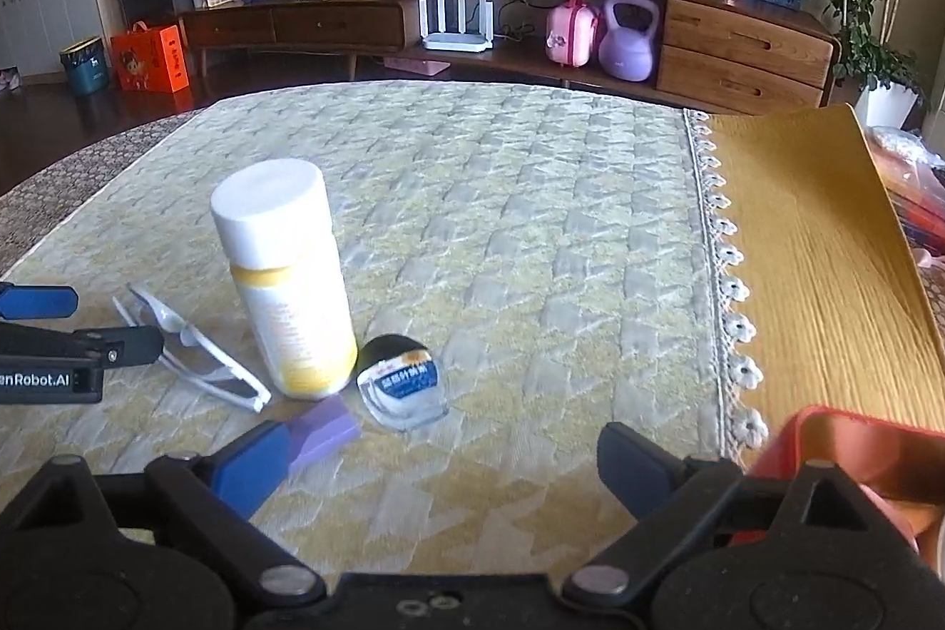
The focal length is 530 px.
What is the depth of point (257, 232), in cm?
17.5
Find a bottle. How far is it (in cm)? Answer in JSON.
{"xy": [287, 281], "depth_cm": 19.2}
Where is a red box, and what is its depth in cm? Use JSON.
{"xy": [886, 459], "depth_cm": 15.6}
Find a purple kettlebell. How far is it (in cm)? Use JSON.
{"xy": [629, 38], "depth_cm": 133.6}
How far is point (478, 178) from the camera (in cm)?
38.5
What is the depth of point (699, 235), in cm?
33.2
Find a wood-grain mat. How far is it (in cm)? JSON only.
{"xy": [821, 274], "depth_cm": 30.1}
